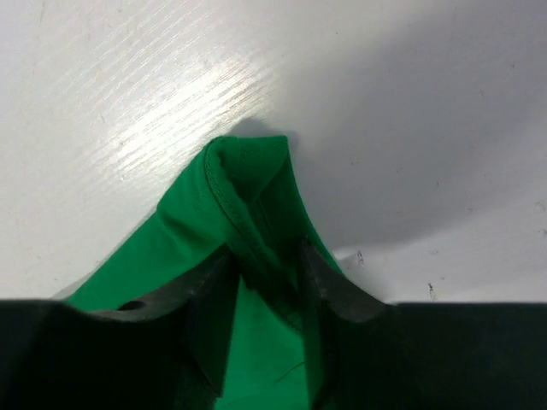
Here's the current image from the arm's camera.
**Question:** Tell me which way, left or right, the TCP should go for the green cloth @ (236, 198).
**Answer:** left

